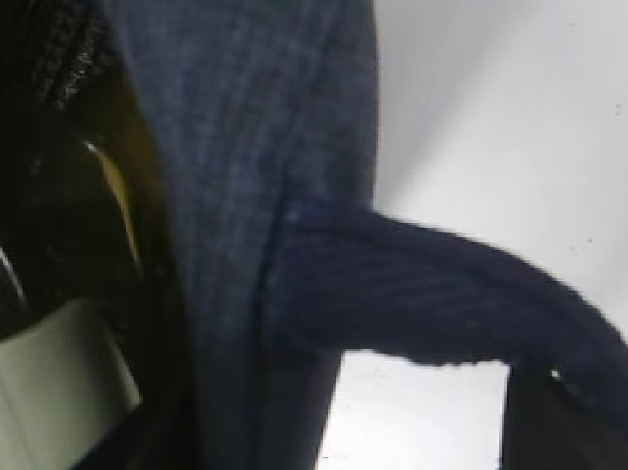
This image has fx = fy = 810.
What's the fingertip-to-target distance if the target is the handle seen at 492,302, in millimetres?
About 34 millimetres.

